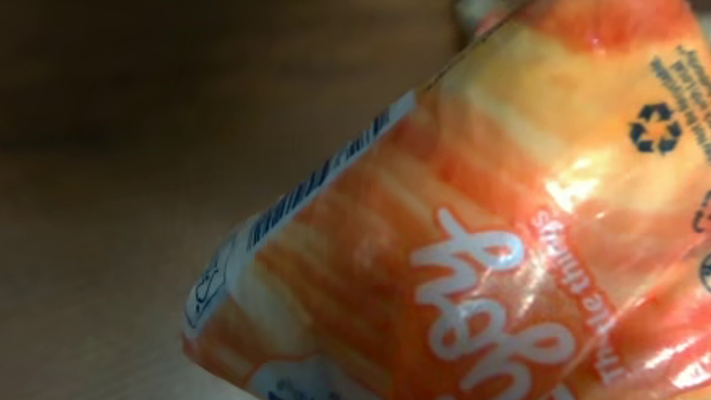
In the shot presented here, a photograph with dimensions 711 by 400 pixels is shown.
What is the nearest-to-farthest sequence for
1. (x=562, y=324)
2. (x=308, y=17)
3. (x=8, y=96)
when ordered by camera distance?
(x=562, y=324) < (x=8, y=96) < (x=308, y=17)

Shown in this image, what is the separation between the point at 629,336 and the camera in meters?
0.064

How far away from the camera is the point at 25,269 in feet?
0.613

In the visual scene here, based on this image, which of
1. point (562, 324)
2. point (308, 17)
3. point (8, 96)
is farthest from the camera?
point (308, 17)

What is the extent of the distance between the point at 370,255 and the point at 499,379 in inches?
0.89

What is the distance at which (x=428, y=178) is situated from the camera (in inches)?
2.68

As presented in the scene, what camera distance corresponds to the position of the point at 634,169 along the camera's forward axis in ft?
0.210

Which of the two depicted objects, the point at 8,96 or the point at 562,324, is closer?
the point at 562,324

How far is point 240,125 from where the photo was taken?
0.210 metres

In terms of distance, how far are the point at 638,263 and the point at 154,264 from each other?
0.174 meters

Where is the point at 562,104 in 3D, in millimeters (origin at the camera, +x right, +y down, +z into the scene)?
(26, -12, 65)

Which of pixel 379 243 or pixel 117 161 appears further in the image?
pixel 117 161

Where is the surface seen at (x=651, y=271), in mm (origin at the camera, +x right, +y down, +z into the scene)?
(37, 9, 64)

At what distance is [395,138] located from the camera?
0.072 m

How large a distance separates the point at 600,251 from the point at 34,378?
7.71 inches

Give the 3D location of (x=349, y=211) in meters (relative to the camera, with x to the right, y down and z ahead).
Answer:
(-0.001, 0.002, 0.072)

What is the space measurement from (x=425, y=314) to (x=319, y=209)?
21mm

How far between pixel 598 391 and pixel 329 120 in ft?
0.558

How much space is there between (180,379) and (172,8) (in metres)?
0.141

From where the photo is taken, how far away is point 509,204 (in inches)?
2.55

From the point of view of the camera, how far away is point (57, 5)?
195 millimetres

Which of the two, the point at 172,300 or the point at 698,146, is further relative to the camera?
the point at 172,300

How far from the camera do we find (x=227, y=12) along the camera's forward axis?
21.1 centimetres
